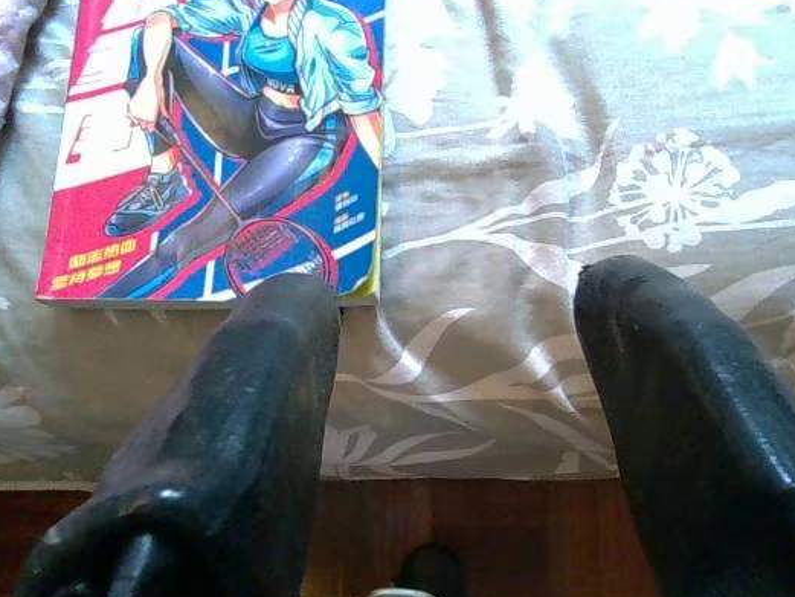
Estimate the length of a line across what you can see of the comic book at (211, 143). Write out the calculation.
Real size ≈ 14.8 cm
Opposite edges: (61, 143), (380, 143)
Apparent size = 380 - 61 = 319 px
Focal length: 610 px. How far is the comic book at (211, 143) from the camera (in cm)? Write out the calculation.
Depth = focal length · real size / apparent size = 610 · 14.8 / 319 = 28.3 cm
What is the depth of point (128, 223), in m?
0.27
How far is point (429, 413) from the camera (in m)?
0.30
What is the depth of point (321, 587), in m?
0.66
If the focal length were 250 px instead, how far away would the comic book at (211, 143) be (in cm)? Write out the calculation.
Depth = focal length · real size / apparent size = 250 · 14.8 / 319 = 11.6 cm
